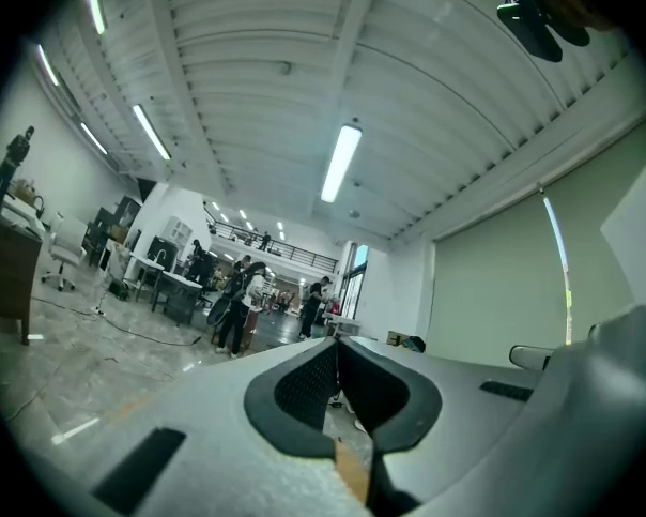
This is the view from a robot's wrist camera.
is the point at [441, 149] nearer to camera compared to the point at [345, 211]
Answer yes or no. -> yes
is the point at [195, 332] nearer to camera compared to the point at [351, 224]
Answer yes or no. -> yes
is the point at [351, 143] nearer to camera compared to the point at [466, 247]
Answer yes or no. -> yes
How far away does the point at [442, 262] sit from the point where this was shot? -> approximately 2.12 m
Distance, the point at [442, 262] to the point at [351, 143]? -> approximately 2.09 m
